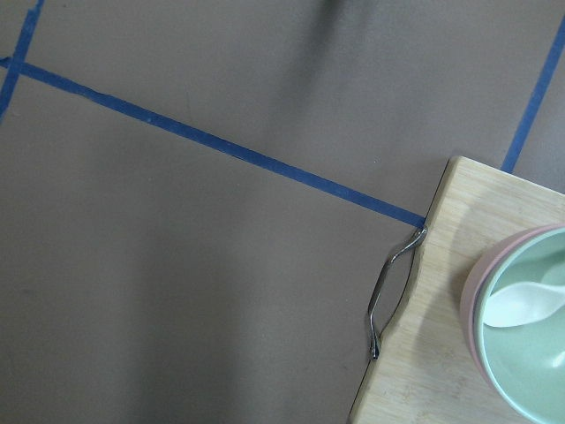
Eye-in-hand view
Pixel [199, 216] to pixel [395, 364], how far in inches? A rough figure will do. 8 inches.
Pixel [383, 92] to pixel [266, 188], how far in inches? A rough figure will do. 5 inches.
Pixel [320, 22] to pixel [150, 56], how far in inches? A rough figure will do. 5 inches.
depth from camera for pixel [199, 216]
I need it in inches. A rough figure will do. 13 inches.
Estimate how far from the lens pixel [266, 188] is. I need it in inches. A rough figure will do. 13 inches.
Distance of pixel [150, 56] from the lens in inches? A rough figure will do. 13 inches.
